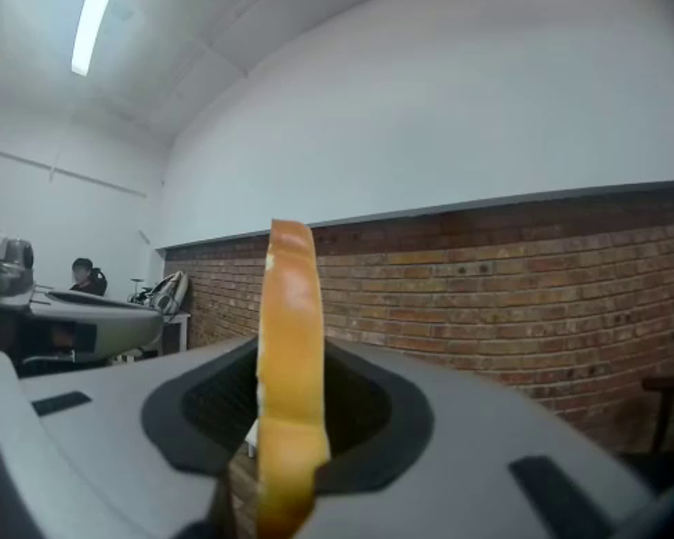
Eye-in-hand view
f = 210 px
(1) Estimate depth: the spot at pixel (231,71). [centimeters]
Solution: It's roughly 125.7 cm from the lens.
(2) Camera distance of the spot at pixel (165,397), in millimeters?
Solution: About 48 mm.
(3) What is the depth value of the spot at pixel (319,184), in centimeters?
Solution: It's roughly 92.6 cm from the lens.
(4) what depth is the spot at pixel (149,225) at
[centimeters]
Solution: Estimated at 189.8 cm.
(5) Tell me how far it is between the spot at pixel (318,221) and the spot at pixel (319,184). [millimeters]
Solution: They're about 183 mm apart.
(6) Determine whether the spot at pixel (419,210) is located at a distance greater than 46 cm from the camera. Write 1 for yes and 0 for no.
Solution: 1
